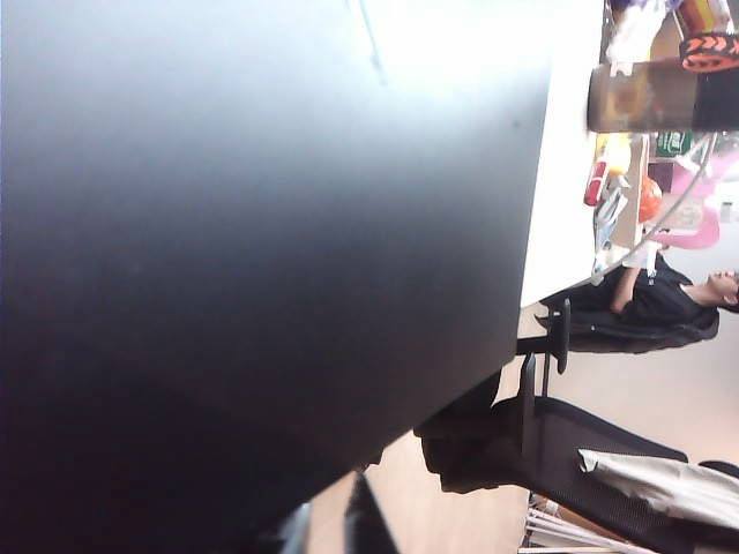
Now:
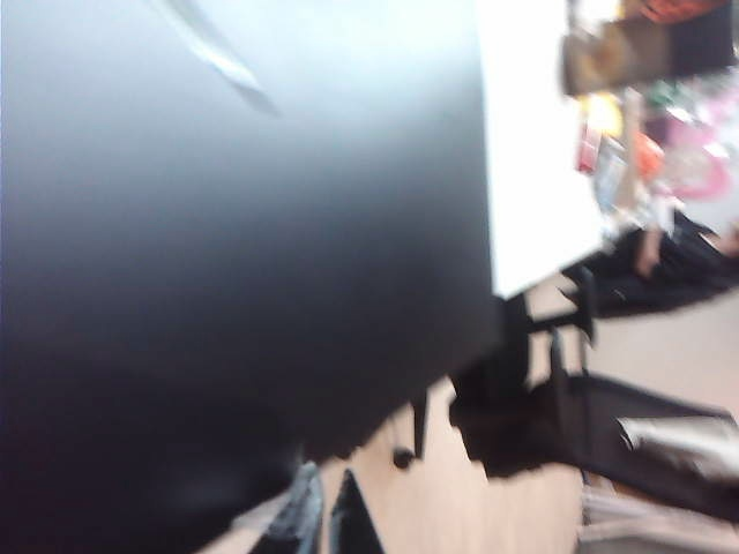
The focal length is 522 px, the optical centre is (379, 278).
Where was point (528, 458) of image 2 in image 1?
[485, 475]
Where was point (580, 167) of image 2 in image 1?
[588, 201]
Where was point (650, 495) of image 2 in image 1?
[598, 527]
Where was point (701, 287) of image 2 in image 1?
[671, 333]
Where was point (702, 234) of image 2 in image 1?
[678, 281]
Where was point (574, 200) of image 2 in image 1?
[578, 229]
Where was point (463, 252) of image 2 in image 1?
[503, 263]
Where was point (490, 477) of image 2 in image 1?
[445, 490]
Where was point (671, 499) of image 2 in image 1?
[617, 533]
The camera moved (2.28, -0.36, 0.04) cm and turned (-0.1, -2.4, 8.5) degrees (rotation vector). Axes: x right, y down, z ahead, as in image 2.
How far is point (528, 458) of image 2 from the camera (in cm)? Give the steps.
In image 1: (485, 475)
Lens distortion: small
Without the rotation = (485, 475) rotated by (0.1, 2.4, -8.5) degrees = (536, 456)
Shift in x = 536 − 528 = 8 px, too small to triangulate
Estimated depth ≈ 138.0 cm
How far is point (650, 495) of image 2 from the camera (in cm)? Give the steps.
In image 1: (598, 527)
Lens distortion: small
Without the rotation = (598, 527) rotated by (0.1, 2.4, -8.5) degrees = (659, 493)
Shift in x = 659 − 650 = 9 px, too small to triangulate
Estimated depth ≈ 125.3 cm
